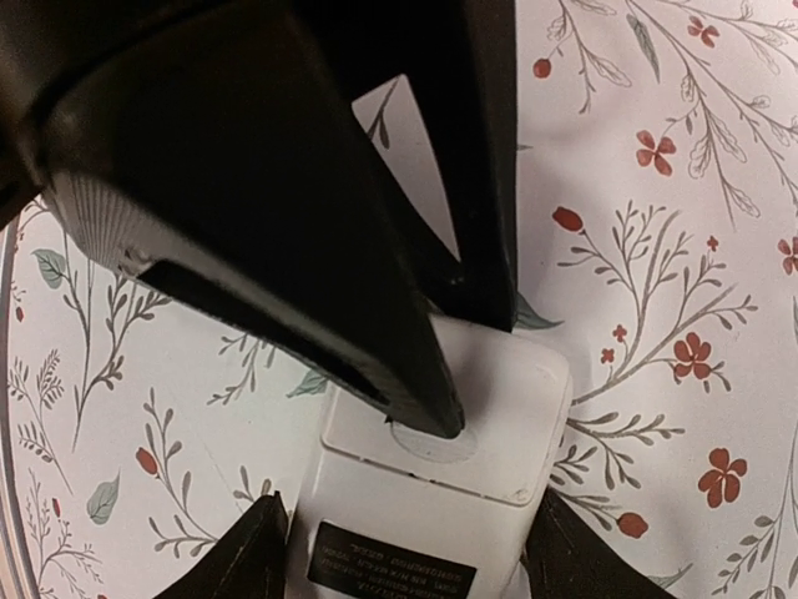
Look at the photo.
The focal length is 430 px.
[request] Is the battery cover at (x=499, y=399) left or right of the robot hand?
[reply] right
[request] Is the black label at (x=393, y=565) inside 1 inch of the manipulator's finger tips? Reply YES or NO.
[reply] YES
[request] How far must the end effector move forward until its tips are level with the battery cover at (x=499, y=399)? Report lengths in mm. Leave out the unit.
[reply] 6
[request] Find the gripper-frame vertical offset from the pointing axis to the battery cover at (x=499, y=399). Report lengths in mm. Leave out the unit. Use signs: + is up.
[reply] 32
